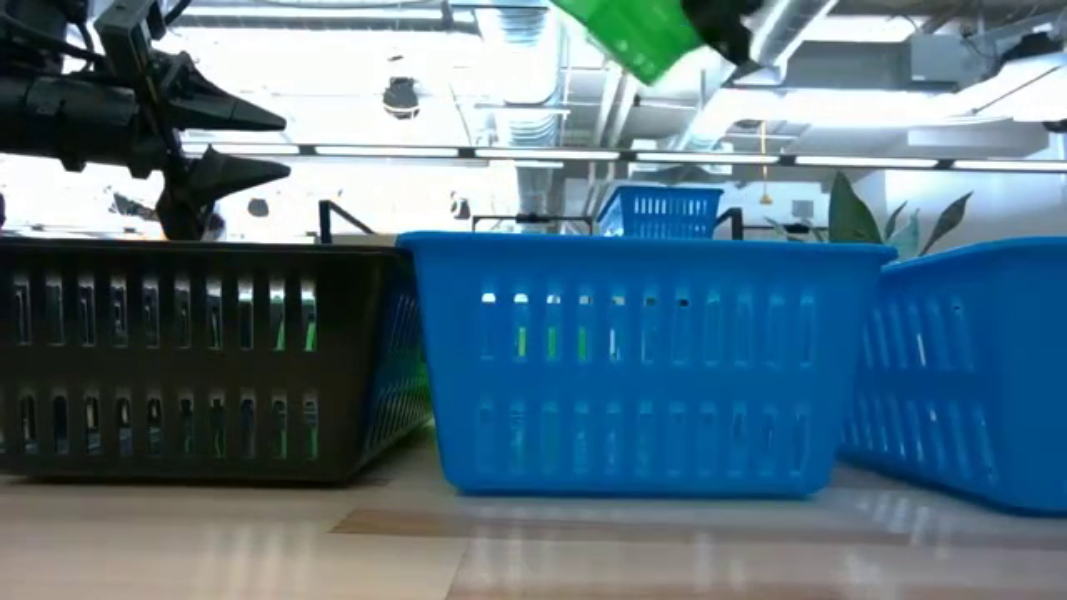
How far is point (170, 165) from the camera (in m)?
0.425
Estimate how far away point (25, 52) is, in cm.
38.1
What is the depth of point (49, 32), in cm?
38.6
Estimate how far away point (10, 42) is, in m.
0.370
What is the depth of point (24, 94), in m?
0.364
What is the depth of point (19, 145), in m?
0.374
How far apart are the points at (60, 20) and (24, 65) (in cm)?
4.2
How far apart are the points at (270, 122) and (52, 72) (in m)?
0.168
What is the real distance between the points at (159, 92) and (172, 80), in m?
0.019
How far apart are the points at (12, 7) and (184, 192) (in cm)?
15.1
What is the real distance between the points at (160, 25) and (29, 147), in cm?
12.4
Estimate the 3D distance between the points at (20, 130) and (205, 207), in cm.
13.4
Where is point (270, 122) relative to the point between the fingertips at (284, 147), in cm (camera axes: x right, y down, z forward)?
0.0, -1.2, -2.3
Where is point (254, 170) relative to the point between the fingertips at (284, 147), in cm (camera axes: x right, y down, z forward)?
-2.6, 1.7, 0.5
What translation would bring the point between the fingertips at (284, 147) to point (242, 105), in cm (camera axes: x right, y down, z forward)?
-1.8, -2.3, -2.7
